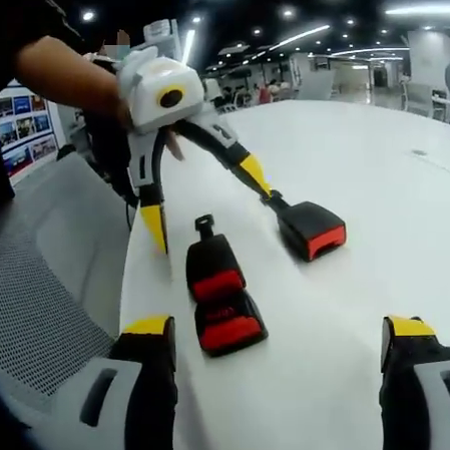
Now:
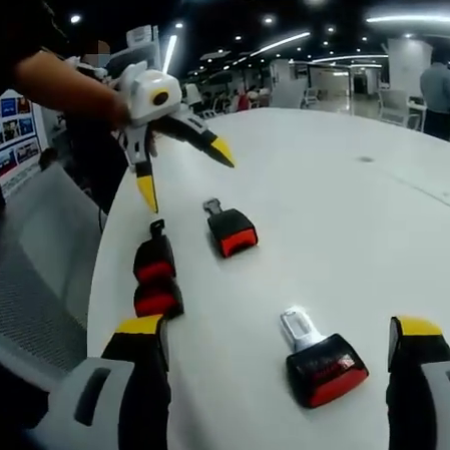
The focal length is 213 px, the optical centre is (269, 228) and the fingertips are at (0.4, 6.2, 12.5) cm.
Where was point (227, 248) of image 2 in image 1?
[313, 248]
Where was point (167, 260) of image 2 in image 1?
[234, 266]
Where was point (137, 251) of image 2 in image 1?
[187, 254]
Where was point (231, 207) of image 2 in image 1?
[302, 201]
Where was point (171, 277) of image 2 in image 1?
[242, 287]
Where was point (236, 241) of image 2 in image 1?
[325, 240]
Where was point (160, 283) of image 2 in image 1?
[233, 297]
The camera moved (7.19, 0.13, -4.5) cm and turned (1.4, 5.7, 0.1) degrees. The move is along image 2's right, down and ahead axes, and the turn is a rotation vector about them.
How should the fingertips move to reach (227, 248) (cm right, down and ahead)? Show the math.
In image 1: (313, 248)
Lens distortion: small
With the camera's turn undone = (313, 248) rotated by (-1.4, -5.7, -0.1) degrees = (291, 253)
Disparity in x = 291 - 227 = 64 px
Pixels from centre = 291 - 269 = 22 px
Depth = (focal length · move right - pixels from centre · move ahead) / disparity = (213 · 7.19 - 22 · (-4.5)) / 64 = (1531.47 - (-99)) / 64 = 1630.47 / 64 = 25.5 cm
Right of the camera ≈ -5.2 cm
Down from the camera ≈ 2.4 cm
Offset = (right, down, depth) - fingertips = (-5.2, 2.4, 25.5) - (0.4, 6.2, 12.5) = (-5.6, -3.8, 13.0) cm
Between the fingers? no
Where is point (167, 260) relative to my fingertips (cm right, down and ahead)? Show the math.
In image 1: (234, 266)
Lens distortion: too large to triangulate
Estimated depth ≈ 22.7 cm
Right of the camera ≈ -11.9 cm
Down from the camera ≈ 3.7 cm
Offset = (right, down, depth) - fingertips = (-11.9, 3.7, 22.7) - (0.4, 6.2, 12.5) = (-12.3, -2.5, 10.2) cm
Between the fingers? no
